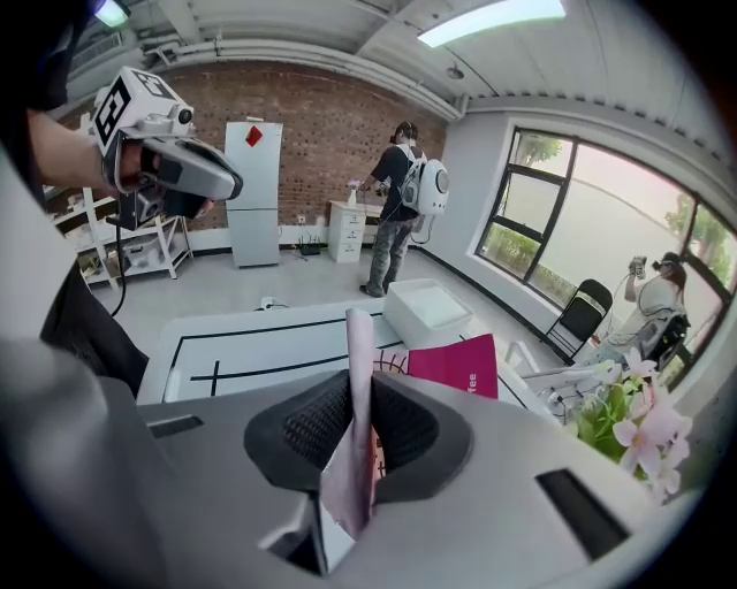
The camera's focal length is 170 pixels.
pixel (x=364, y=163) further from lens than pixel (x=261, y=257)
Write 1 for yes and 0 for no.

1

Which is nearest the camera out of pixel (x=454, y=226) and pixel (x=271, y=171)?

That's pixel (x=271, y=171).

Depth of pixel (x=295, y=239) from the viewer (centimeters)?

Maybe 240 cm.

From the camera's point of view, is pixel (x=329, y=159) more than 80 cm away? Write 1 for yes and 0 for no.

1

Could you estimate how far pixel (x=305, y=180) is from the camera (centimeters)?

Roughly 204 cm from the viewpoint.

